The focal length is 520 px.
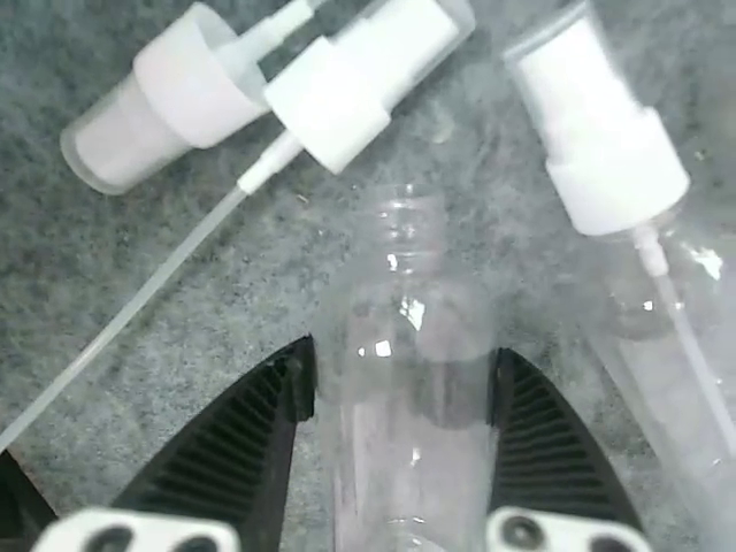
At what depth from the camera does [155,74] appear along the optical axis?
101mm

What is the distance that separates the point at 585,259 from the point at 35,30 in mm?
146

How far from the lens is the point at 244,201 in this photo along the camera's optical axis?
133 mm

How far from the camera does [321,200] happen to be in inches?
5.24

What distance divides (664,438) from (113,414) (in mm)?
168

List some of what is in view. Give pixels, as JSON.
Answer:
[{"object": "clear cap", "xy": [174, 99]}, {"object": "clear bottle", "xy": [408, 288]}]

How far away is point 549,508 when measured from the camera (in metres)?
0.083

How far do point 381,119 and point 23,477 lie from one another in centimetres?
16.1

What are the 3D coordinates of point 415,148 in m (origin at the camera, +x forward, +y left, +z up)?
(0.129, -0.009, 0.032)

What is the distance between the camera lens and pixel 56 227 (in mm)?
135

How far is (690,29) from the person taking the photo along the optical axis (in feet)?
0.393

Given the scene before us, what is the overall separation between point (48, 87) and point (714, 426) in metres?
0.205

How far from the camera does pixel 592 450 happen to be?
0.096 metres

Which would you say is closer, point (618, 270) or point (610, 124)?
point (610, 124)

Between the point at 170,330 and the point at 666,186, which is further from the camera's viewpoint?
the point at 170,330

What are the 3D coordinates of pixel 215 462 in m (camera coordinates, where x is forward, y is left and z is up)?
(0.093, 0.029, -0.033)

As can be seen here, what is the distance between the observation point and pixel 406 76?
0.112 meters
